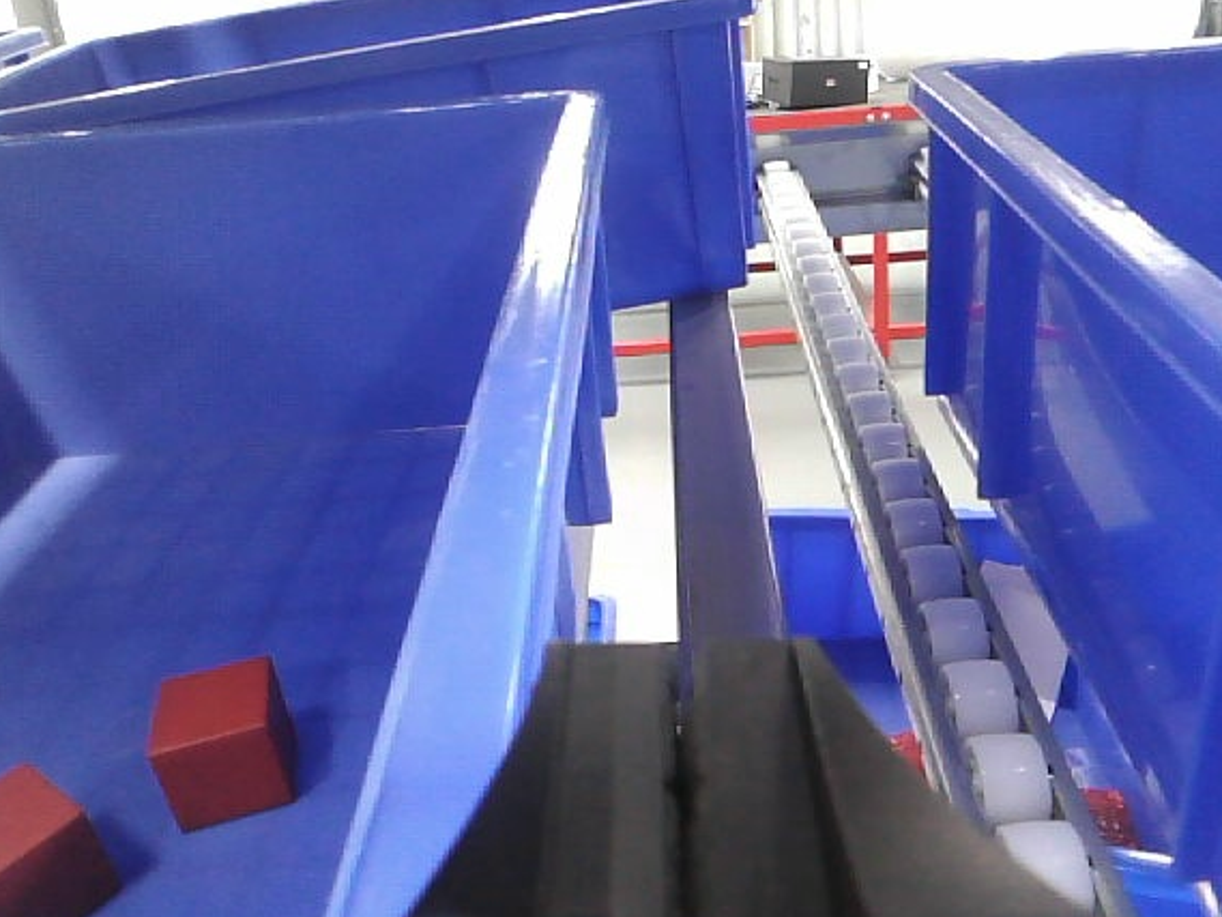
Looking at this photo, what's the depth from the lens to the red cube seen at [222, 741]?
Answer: Its depth is about 32.1 cm.
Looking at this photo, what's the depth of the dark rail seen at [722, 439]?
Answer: Its depth is about 51.3 cm.
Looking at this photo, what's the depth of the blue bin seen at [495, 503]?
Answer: Its depth is about 18.6 cm.
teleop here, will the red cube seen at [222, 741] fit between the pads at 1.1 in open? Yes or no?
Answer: No
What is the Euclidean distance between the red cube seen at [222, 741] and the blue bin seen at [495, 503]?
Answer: Roughly 19.0 cm.
